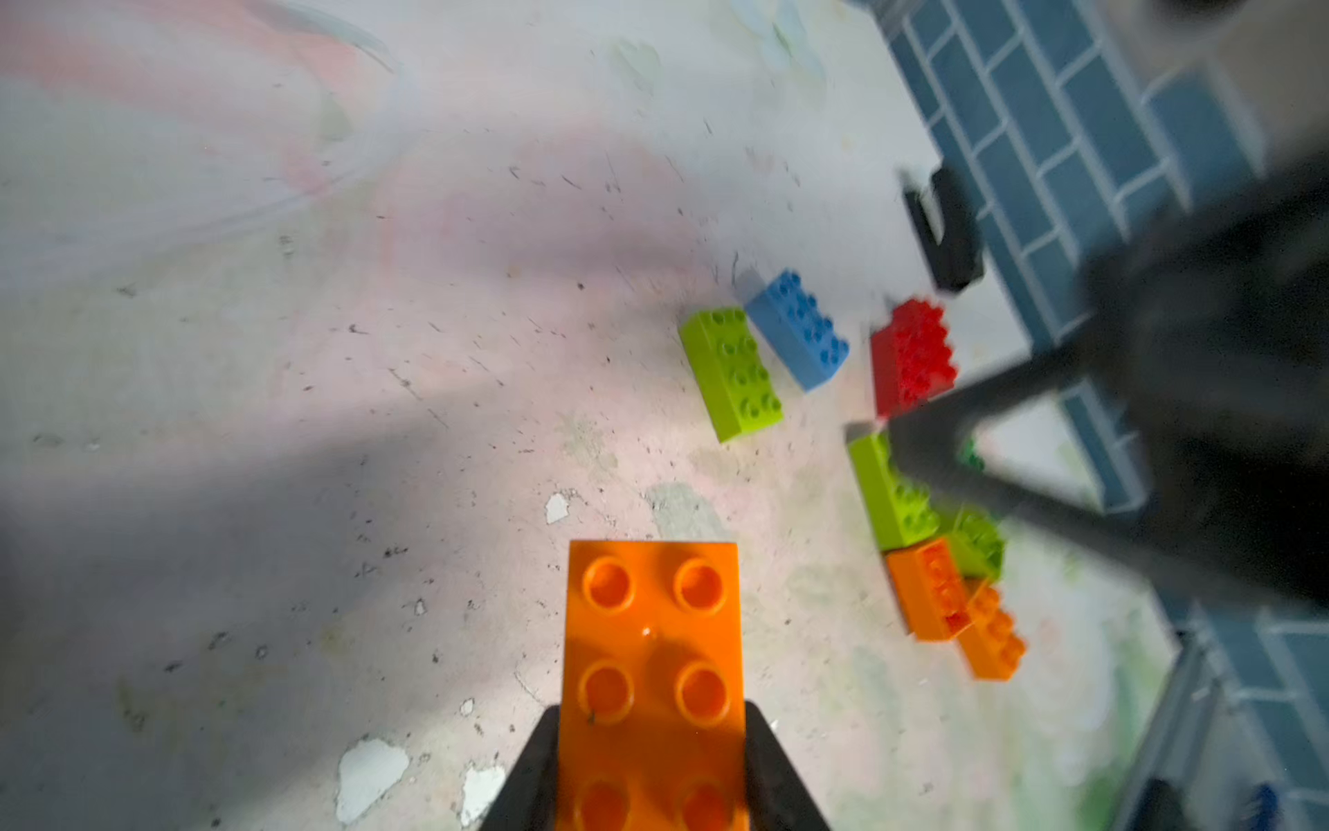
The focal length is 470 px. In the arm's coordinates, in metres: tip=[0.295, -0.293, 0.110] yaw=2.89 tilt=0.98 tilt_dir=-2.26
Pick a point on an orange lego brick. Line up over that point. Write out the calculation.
Orange lego brick: at (651, 647)
Where the gripper would land: (650, 708)
Error right in the image ≈ -0.010 m
Error up in the image ≈ 0.011 m
Image right, in the arm's axes = (cos(yaw), sin(yaw)) = (cos(2.89), sin(2.89)) = (-0.969, 0.249)
Image up, in the arm's axes = (-sin(yaw), cos(yaw)) = (-0.249, -0.969)
Move = error right × image right + error up × image up = -0.010 × (-0.969, 0.249) + 0.011 × (-0.249, -0.969) = (0.007, -0.013) m
New position = tip + move = (0.295, -0.293) + (0.007, -0.013) = (0.302, -0.306) m
Distance to move = √(0.007² + (-0.013)²) = 0.015 m
Lined up before the move (within 0.02 m)? 0.015 < 0.02, so yes
